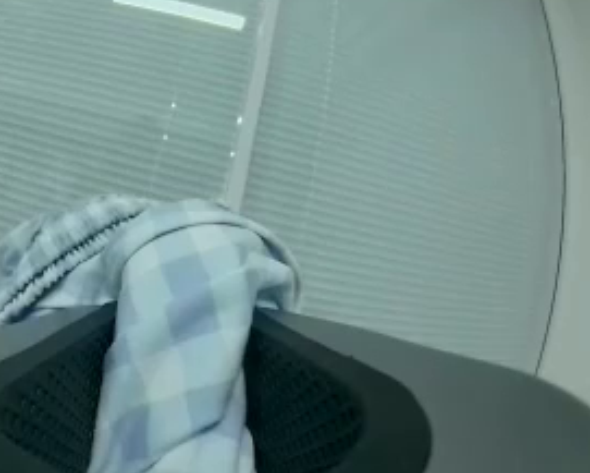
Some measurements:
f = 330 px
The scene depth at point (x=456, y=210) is 82.0 cm.
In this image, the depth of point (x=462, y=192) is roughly 82.6 cm.
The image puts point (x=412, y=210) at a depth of 77.5 cm.
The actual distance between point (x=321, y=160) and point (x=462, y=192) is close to 38.6 cm.
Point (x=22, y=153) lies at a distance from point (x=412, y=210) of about 84.5 cm.
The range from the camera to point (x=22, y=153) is 48.1 cm.
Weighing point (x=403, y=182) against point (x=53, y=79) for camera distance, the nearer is point (x=53, y=79).
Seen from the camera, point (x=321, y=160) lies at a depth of 69.2 cm.
